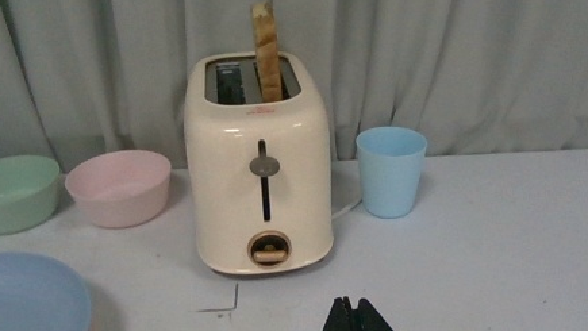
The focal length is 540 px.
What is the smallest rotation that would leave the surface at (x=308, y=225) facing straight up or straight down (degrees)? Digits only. 86
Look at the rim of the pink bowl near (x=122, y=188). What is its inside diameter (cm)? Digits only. 11.4
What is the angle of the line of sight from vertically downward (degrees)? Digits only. 63
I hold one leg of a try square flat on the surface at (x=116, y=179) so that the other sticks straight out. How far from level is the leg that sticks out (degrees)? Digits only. 42
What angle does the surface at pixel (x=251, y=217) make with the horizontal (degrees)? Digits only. 88
